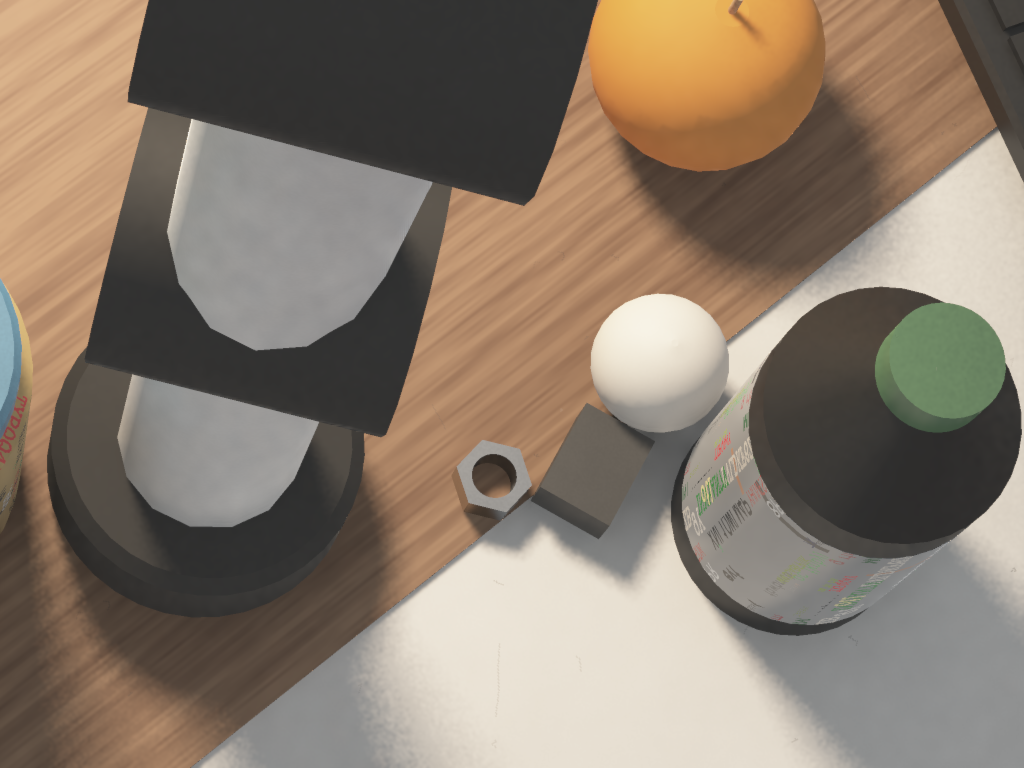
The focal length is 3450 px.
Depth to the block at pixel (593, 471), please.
98.1 cm.

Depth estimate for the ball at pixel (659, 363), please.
97.0 cm.

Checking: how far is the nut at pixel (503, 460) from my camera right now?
98.7 cm.

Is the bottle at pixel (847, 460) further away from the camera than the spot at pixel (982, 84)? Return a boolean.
False

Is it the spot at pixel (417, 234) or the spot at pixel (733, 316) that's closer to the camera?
The spot at pixel (417, 234).

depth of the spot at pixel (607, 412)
100.4 cm.

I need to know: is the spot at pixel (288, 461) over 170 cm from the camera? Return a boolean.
False

